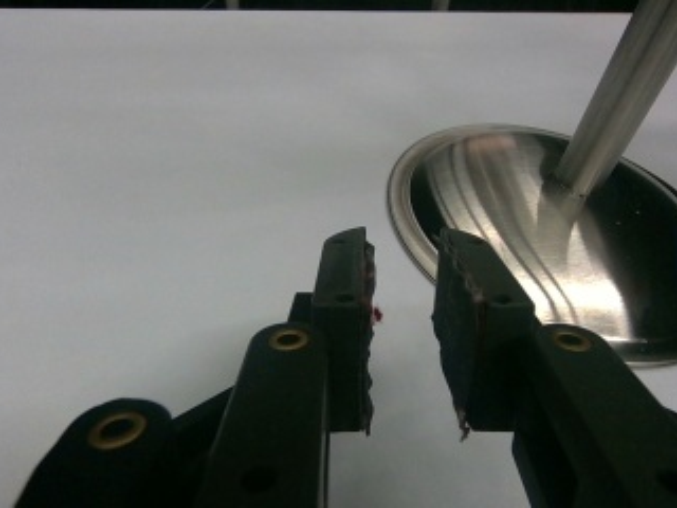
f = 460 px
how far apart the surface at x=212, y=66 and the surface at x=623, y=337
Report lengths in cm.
Looks like 24.7cm.
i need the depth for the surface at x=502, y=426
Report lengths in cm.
The depth is 7.7cm.
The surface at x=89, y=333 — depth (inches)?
About 5.4in.
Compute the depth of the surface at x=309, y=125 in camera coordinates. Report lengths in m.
Its depth is about 0.230m.
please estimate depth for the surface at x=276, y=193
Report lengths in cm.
19.1cm from the camera.
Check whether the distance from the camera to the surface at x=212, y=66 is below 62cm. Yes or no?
yes
